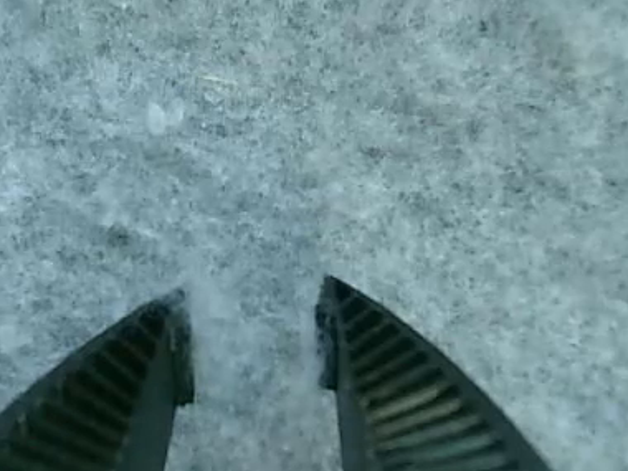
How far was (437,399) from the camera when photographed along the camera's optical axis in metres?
0.096

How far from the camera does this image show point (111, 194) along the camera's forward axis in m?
0.129

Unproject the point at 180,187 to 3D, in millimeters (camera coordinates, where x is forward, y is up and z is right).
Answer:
(130, 8, -23)

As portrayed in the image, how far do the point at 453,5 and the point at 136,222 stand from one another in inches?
2.66

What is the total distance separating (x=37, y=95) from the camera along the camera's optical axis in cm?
12.8

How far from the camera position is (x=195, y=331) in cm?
13.0

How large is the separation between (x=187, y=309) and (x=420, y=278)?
1.61 inches

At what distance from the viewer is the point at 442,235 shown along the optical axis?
0.133 metres

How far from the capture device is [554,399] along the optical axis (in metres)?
0.134

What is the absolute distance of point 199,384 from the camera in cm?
13.0

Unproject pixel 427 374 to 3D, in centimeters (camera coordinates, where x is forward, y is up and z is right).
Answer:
(10.0, -1.8, 1.5)

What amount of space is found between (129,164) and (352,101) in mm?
41

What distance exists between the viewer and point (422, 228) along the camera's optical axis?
13.3cm

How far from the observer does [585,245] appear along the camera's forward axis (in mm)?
135

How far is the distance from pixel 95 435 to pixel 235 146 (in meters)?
0.056

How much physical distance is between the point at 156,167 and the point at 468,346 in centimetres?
6.2

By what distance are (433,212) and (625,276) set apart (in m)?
0.034

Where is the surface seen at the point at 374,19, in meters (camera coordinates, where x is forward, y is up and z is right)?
(0.132, 0.038, 0.011)
